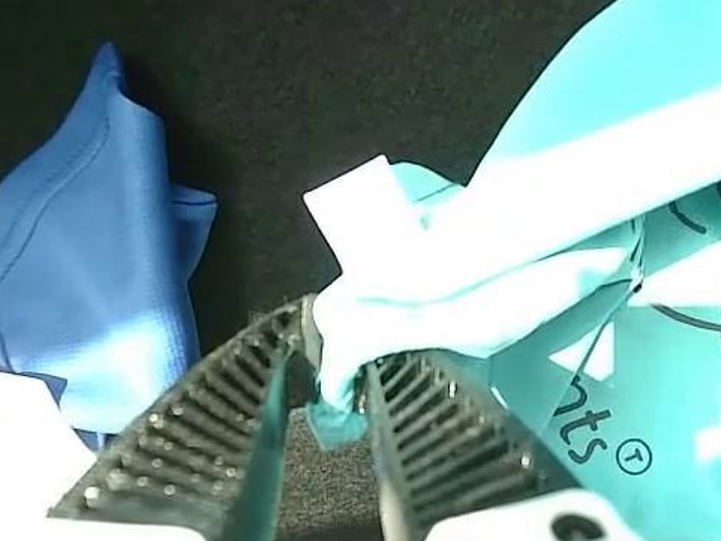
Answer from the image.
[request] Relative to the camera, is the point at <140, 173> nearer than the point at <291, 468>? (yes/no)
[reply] Yes.
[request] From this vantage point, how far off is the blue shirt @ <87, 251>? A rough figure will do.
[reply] About 8 inches.
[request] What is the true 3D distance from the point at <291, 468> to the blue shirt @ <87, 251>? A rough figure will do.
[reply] About 4 inches.
